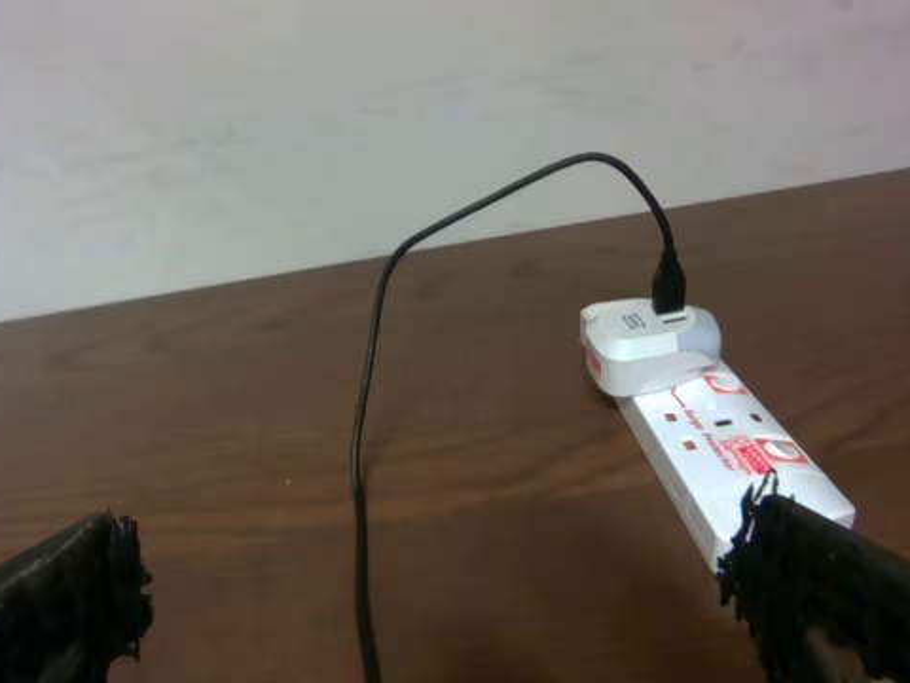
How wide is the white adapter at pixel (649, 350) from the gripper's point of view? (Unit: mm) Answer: 72 mm
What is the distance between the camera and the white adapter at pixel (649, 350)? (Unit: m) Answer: 0.329 m
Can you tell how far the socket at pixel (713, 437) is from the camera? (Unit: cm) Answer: 30.3 cm
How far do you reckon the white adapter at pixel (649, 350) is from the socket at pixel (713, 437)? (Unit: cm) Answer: 5.5 cm
